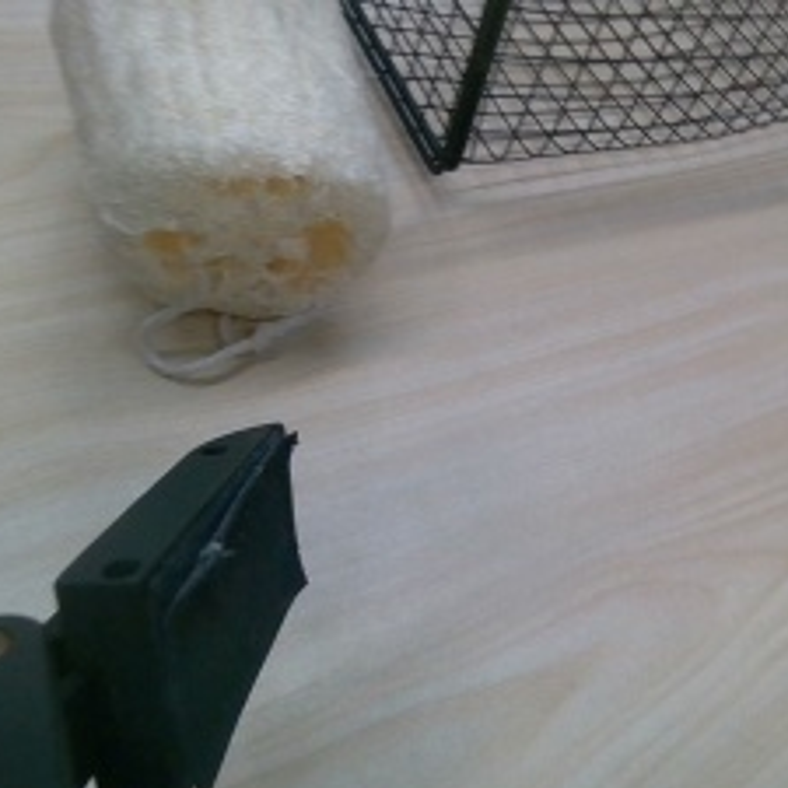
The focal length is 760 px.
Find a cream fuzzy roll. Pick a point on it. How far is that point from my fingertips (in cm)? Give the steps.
Where the fingertips would meet: pixel (558, 471), depth: about 11.4 cm
Cream fuzzy roll: pixel (229, 131), depth: about 13.8 cm
Forward = object depth - fingertip depth = 13.8 - 11.4 = 2.4 cm
Right of the fingertips: about -5.8 cm
Down from the fingertips: about -6.0 cm
Total distance = sqrt(forward^2 + right^2 + down^2) = sqrt(2.4^2 + (-5.8)^2 + (-6.0)^2) = 8.7 cm
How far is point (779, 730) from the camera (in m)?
0.172
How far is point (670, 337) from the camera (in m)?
0.225
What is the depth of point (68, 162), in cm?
19.5
